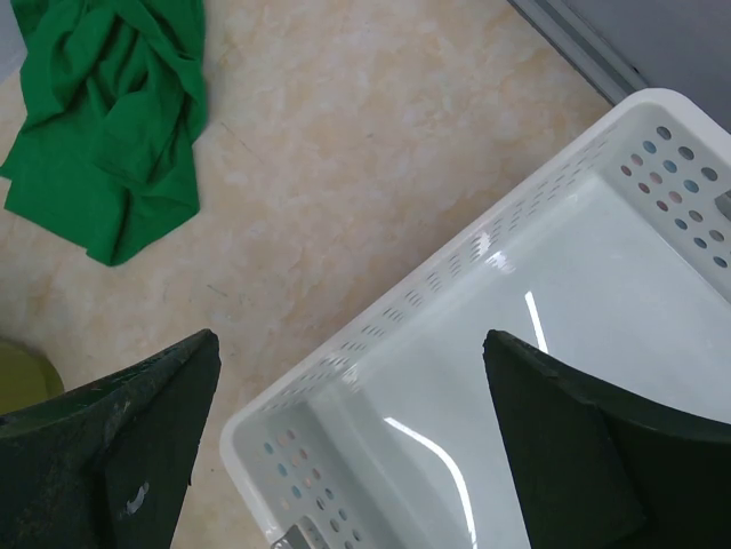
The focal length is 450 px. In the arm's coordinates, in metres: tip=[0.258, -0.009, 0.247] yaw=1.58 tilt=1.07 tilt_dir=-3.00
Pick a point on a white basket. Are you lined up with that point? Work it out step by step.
White basket: at (371, 448)
Going straight down, the gripper lands at: (414, 350)
Offset right in the image ≈ -0.031 m
Offset up in the image ≈ -0.066 m
Image right, in the arm's axes = (cos(yaw), sin(yaw)) = (cos(1.58), sin(1.58)) = (-0.009, 1.000)
Image up, in the arm's axes = (-sin(yaw), cos(yaw)) = (-1.000, -0.009)
Move = offset right · image right + offset up · image up = -0.031 · (-0.009, 1.000) + (-0.066) · (-1.000, -0.009) = (0.066, -0.030) m
Target = tip + move = (0.258, -0.009) + (0.066, -0.030) = (0.324, -0.039) m
Length of the move = √(0.066² + (-0.030)²) = 0.072 m
Lined up (within 0.02 m)? 0.072 ≥ 0.02, so no
